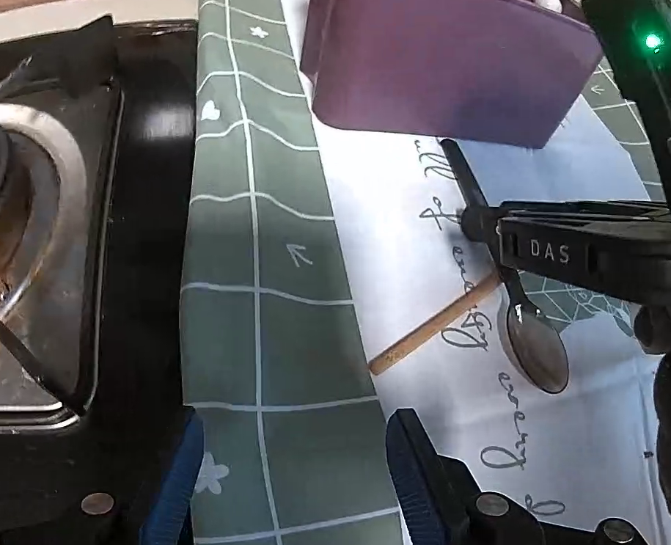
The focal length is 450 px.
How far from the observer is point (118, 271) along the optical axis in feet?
0.586

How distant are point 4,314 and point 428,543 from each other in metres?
0.181

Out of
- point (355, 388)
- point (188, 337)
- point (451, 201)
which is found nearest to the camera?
point (188, 337)

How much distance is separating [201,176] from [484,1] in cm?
17.0

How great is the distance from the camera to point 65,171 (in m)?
0.194

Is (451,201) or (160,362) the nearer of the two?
(160,362)

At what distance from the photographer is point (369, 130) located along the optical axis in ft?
0.870

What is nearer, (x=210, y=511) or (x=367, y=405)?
(x=210, y=511)

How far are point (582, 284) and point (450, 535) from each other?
94mm

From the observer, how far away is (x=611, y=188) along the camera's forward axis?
31.1 cm

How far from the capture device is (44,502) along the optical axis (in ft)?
0.409

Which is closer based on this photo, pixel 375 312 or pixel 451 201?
pixel 375 312

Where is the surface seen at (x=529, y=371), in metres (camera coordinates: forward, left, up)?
(0.203, -0.096, -0.047)

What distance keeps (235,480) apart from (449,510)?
0.093m

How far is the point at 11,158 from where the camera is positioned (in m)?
0.162

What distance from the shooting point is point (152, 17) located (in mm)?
290

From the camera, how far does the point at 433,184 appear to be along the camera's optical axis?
0.843ft

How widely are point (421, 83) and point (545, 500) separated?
22.5 cm

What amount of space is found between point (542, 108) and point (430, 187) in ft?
0.349

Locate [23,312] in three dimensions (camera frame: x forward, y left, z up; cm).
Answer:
(15.5, 12.9, -1.6)

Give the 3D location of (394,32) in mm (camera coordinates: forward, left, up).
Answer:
(206, -32, 122)

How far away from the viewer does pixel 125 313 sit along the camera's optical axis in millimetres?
171

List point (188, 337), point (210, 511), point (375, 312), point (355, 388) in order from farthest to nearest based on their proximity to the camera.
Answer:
point (375, 312) > point (355, 388) > point (188, 337) > point (210, 511)
